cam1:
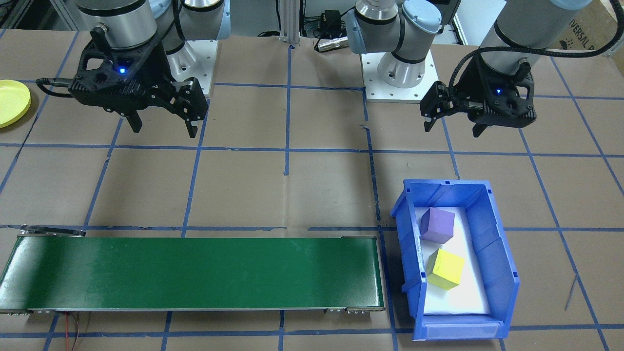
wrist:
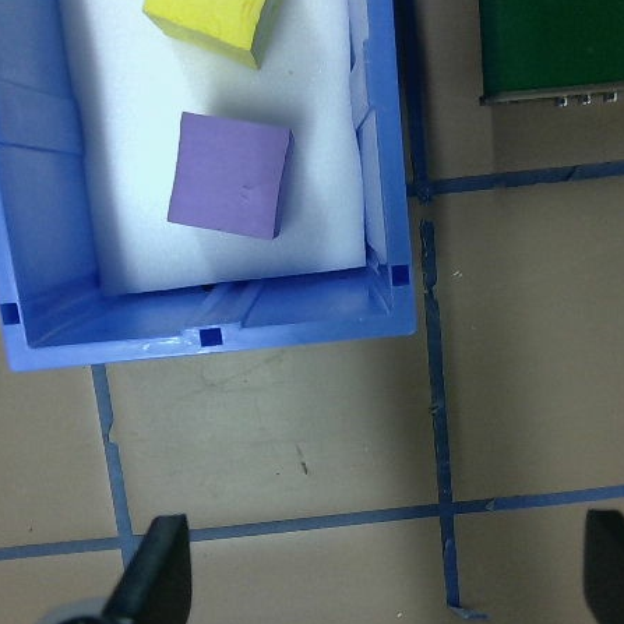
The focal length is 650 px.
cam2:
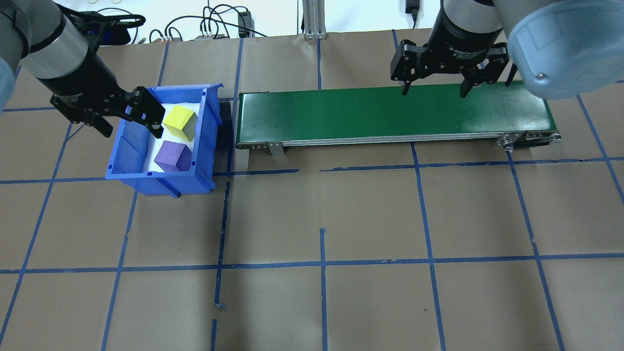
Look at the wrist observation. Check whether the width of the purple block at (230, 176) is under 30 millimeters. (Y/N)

N

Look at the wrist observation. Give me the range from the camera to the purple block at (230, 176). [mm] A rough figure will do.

Depth: 345 millimeters.

